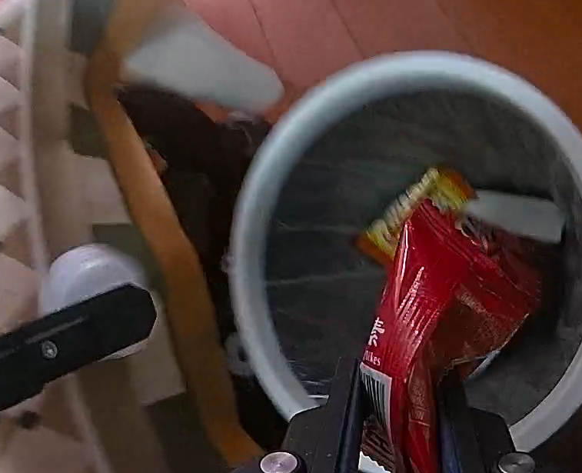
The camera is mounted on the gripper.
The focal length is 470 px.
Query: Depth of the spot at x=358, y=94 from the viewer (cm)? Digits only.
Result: 28.8
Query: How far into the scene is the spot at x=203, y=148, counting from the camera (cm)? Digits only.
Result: 61.2
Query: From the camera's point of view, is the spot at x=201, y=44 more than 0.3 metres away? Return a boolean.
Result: True
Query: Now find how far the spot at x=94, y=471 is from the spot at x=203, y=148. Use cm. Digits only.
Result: 43.8
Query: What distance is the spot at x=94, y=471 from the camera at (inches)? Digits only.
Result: 10.1
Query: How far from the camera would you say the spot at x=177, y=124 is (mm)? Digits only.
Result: 574
